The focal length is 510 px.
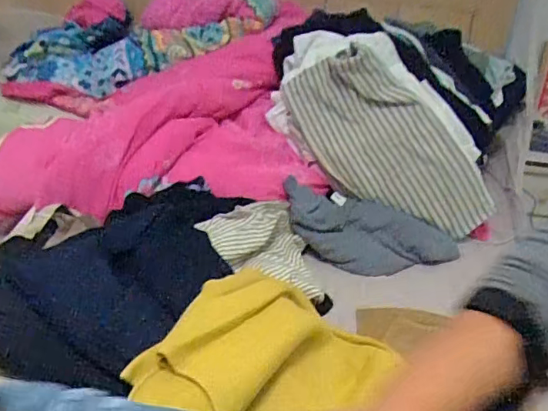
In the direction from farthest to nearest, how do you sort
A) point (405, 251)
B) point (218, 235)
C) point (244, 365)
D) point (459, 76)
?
1. point (459, 76)
2. point (405, 251)
3. point (218, 235)
4. point (244, 365)

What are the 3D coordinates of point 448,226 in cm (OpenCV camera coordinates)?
(37.8, 4.6, 109.7)

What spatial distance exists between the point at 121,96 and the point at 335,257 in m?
0.640

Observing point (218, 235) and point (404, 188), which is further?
point (404, 188)

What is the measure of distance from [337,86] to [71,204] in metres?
0.589

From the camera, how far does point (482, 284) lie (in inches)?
14.63

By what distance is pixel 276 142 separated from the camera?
1105 mm

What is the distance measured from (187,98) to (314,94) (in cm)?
27.1

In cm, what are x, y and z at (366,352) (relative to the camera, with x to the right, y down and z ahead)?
(13.9, 22.1, 76.1)

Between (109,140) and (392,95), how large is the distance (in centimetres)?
59.6

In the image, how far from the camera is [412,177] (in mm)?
1107

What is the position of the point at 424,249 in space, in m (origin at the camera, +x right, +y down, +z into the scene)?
(0.312, 0.092, 1.049)

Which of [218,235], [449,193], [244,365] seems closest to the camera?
[244,365]

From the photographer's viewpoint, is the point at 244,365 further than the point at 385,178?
No

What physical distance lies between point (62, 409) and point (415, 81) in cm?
100.9

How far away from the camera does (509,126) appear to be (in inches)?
52.51

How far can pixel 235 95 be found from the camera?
111.3 centimetres

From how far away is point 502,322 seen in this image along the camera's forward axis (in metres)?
0.337

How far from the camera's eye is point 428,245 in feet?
3.478

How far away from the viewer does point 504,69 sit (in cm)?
128.8

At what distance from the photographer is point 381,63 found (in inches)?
44.67

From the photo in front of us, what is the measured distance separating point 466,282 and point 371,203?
0.251m

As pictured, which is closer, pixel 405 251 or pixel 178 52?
pixel 405 251
